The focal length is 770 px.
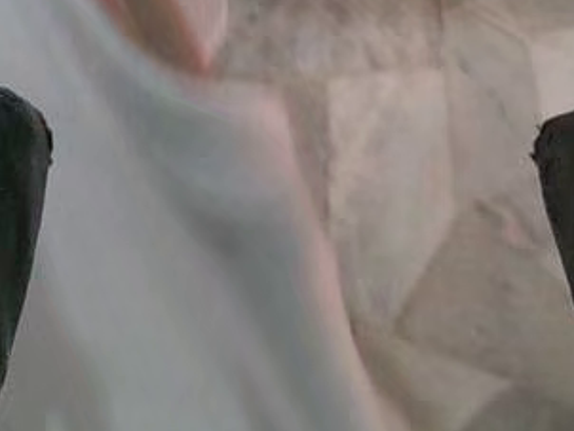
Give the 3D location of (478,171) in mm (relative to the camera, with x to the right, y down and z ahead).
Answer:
(225, -53, 906)

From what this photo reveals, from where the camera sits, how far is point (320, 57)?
2.894ft

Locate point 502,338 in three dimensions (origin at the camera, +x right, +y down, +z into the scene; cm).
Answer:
(24.2, 13.6, 88.3)

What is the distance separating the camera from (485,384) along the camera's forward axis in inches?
34.28

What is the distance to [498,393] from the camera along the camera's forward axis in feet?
2.87

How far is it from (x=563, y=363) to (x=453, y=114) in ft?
1.01

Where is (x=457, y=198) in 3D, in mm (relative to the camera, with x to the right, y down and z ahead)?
(197, -21, 895)

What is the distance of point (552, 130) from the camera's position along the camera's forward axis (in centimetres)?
10.2

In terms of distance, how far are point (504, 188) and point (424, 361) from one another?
0.22 m

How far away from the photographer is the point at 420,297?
2.842ft

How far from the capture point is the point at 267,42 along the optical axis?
0.87m

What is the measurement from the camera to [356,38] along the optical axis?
0.90m

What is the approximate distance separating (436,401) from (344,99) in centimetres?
34.5

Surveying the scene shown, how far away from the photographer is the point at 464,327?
874 millimetres

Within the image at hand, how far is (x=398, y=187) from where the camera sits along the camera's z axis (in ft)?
2.89

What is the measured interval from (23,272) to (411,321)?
0.79 meters

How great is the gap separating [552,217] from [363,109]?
0.79 m
